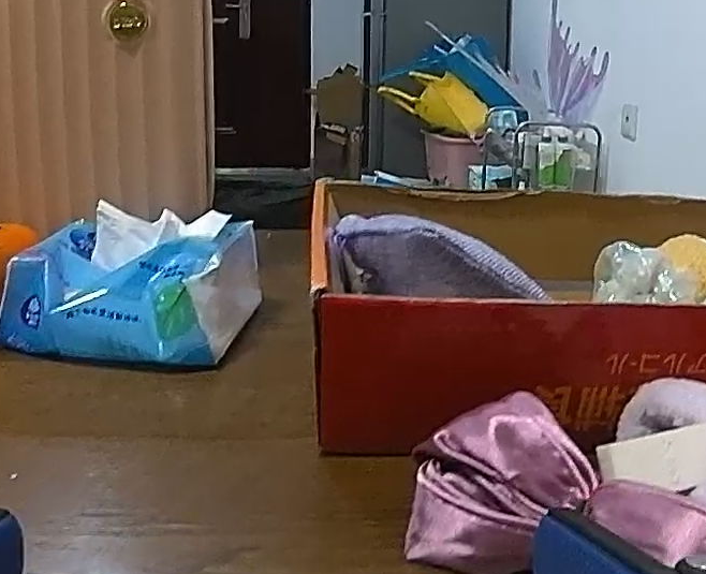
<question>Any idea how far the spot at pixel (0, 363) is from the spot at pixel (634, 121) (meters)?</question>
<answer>Approx. 1.75 meters.</answer>
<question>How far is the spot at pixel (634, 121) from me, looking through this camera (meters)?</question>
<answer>Approx. 1.85 meters.</answer>
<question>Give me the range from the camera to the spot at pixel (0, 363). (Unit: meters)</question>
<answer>Approx. 0.39 meters.</answer>
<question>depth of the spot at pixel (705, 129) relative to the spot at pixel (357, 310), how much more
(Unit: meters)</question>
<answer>Approx. 1.21 meters.</answer>
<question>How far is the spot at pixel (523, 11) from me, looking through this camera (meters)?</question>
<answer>Approx. 2.76 meters.</answer>
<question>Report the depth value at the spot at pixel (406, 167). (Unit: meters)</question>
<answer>Approx. 3.09 meters.</answer>
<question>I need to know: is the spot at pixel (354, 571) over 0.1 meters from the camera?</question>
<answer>Yes.</answer>
